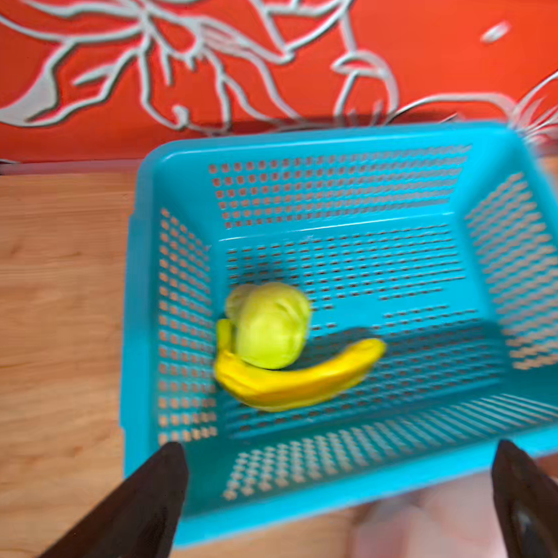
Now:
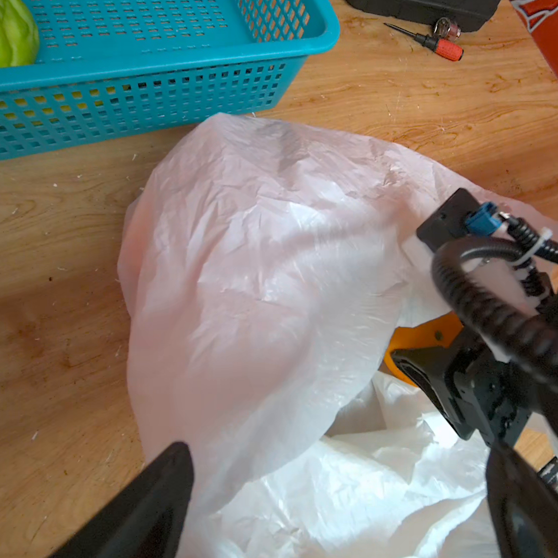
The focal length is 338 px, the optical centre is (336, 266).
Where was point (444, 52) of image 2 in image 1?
out of view
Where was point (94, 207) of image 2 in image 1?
hidden
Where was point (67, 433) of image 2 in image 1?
out of view
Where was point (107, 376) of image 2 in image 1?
out of view
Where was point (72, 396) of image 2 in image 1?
out of view
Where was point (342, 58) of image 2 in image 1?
out of view
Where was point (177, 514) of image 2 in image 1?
on the gripper
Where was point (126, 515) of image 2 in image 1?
on the gripper
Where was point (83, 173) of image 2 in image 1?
hidden
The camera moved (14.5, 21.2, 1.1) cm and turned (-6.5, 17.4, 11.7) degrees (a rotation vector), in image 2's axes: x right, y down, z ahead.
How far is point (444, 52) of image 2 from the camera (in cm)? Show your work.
Same point in image 1: out of view, so can't triangulate
Depth ≈ 49.6 cm
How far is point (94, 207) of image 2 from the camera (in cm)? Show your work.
Same point in image 1: hidden, so can't triangulate
Depth ≈ 28.5 cm
